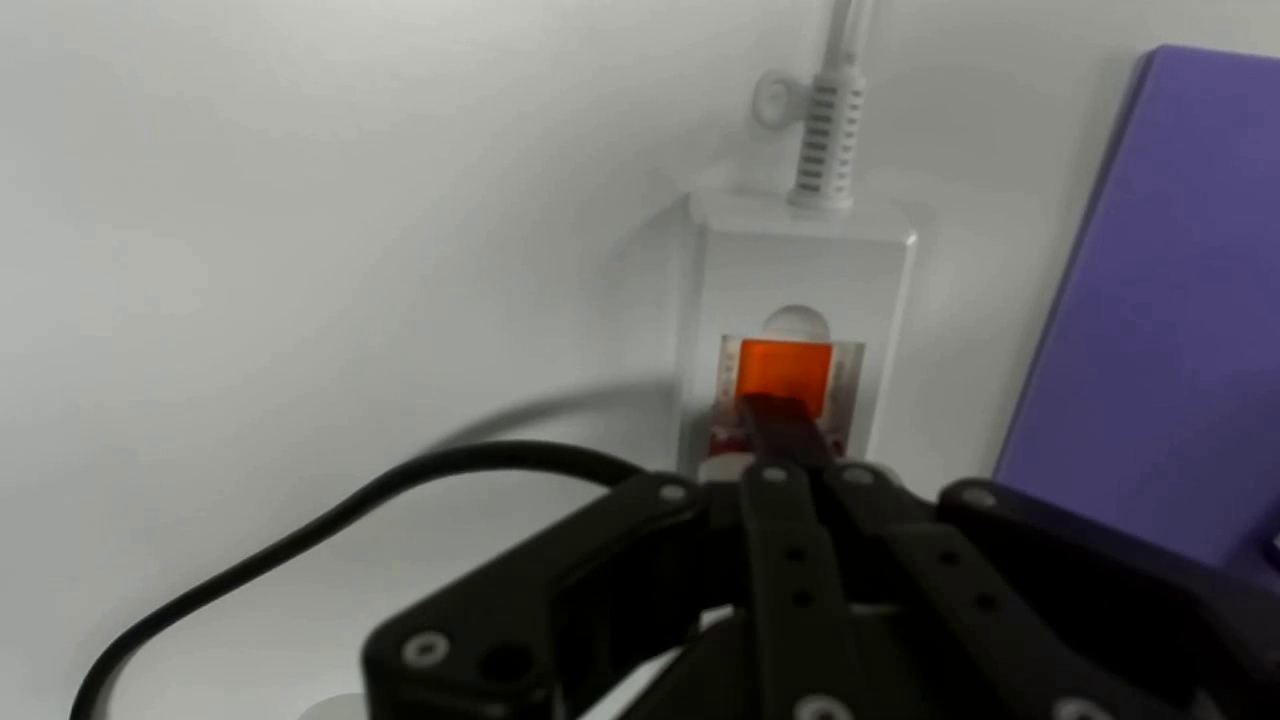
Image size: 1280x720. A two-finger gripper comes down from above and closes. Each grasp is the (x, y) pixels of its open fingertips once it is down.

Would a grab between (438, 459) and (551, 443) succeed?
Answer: No

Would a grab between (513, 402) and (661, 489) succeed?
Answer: No

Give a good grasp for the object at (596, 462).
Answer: [[413, 418], [458, 499]]

